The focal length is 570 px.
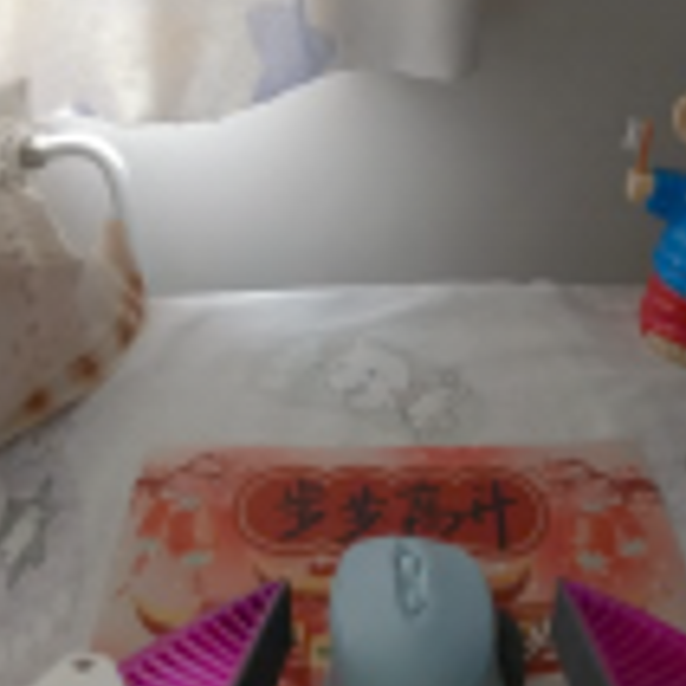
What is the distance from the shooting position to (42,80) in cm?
46.1

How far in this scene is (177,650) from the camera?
10.9 cm

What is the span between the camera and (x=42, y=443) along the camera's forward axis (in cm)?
28.6

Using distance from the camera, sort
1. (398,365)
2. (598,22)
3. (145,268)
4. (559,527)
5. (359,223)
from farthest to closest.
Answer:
(145,268)
(359,223)
(598,22)
(398,365)
(559,527)

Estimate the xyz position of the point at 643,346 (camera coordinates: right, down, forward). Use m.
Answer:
(0.202, 0.000, 0.345)

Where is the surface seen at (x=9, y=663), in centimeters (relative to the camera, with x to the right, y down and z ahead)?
(-15.1, 13.2, 18.0)

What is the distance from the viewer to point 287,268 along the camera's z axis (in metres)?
0.646

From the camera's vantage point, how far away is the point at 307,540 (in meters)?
0.238

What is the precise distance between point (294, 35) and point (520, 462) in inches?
15.33

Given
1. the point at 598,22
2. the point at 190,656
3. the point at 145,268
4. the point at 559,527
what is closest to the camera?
the point at 190,656

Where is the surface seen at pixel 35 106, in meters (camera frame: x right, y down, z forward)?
(-0.326, -0.243, 0.481)

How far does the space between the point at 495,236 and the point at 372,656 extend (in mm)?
536

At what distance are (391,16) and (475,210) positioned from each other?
0.235 metres

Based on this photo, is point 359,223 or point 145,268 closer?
point 359,223

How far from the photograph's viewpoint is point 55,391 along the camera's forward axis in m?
0.304

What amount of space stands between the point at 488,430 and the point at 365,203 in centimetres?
37.0

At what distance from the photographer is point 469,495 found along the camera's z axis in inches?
10.04

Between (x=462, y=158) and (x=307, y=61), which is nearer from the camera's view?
(x=307, y=61)

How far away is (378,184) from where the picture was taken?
58.6 cm

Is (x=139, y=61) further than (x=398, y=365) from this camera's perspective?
Yes

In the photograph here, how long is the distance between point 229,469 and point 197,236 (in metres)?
0.414

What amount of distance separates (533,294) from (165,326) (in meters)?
0.264

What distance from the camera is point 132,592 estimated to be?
0.216 metres
